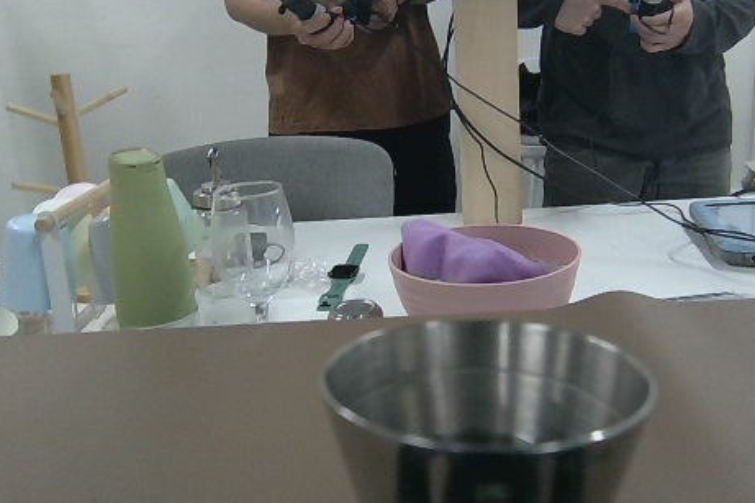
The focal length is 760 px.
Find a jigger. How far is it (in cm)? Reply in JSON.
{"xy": [452, 502], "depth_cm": 18.5}
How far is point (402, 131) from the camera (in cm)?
157.4
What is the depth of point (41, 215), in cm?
72.3
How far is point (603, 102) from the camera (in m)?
1.491
